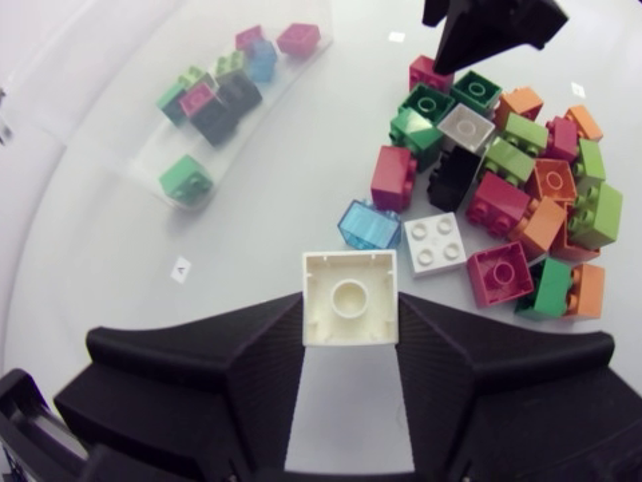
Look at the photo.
how far away is point (423, 157) from the camera in this shot
7.0 in
Work out how far point (245, 257) is from the camera's viewpoint.
8.3 in
I want to know how far point (539, 145) is from the camera.
6.0 in
How distant is point (539, 145) from point (423, 157)?
3.2 in
